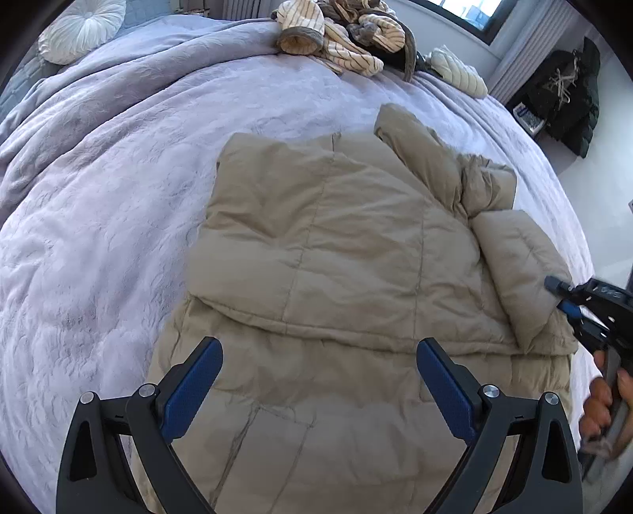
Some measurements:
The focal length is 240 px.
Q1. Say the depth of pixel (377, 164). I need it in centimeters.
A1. about 22.1 centimeters

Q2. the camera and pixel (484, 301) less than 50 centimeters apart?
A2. yes

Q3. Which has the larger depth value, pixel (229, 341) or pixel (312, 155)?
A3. pixel (312, 155)

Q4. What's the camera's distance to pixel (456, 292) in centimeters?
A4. about 18.4 centimeters

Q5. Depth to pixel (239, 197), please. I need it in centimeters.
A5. about 18.0 centimeters

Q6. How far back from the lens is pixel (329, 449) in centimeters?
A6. about 12.6 centimeters

